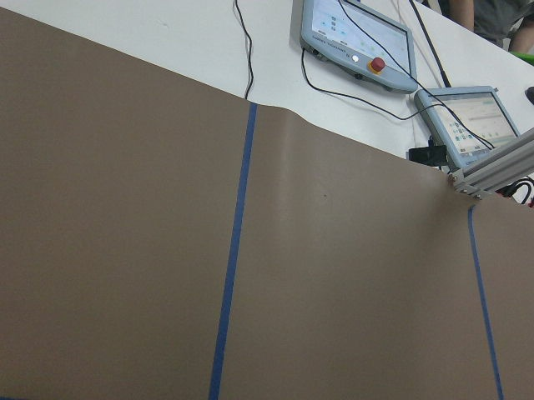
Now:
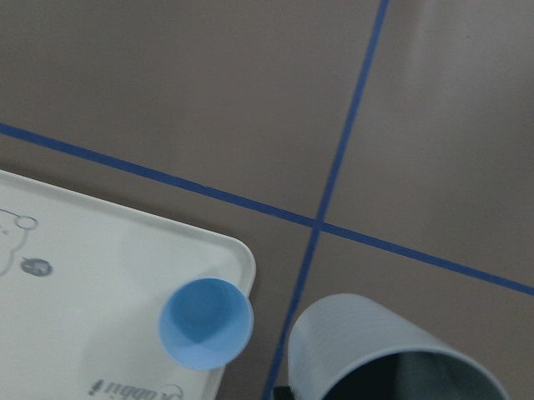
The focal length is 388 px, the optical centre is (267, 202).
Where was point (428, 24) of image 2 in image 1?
[291, 190]
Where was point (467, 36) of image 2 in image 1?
[327, 196]
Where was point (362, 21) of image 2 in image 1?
[230, 192]
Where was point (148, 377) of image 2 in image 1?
out of view
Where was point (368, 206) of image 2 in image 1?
[262, 386]
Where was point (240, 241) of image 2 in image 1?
out of view
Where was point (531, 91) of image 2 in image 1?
[391, 238]
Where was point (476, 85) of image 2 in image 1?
[344, 239]
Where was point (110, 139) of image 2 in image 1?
out of view
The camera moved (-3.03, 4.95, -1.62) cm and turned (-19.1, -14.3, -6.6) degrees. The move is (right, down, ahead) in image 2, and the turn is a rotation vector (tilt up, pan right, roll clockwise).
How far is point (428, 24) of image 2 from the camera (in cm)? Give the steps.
In image 1: (291, 190)
Lens distortion: small
Corrected for the turn = (291, 190) rotated by (19.1, 14.3, 6.6) degrees = (408, 59)
Shift in y = 59 - 24 = 35 px
Pixels from centre = 59 - 202 = -143 px
Depth = (focal length * move down - pixels from centre * move ahead) / shift = (388 * 4.95 - (-143) * (-1.62)) / 35 = (1920.6 - 231.66) / 35 = 1688.94 / 35 = 48.3 cm
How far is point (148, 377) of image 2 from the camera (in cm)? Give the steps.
In image 1: out of view, so can't triangulate
Depth ≈ 38.0 cm
